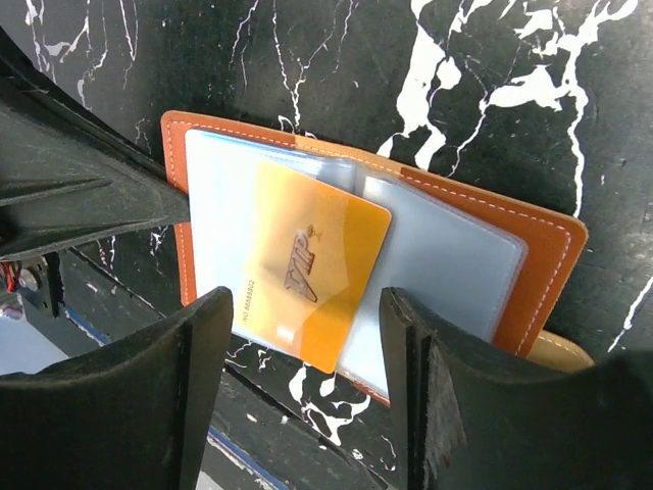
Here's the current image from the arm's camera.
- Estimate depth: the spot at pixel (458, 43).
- 11.7 cm
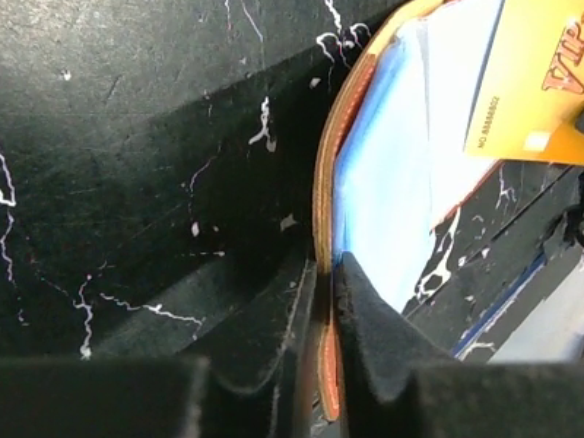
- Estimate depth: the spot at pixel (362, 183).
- 14.2 cm
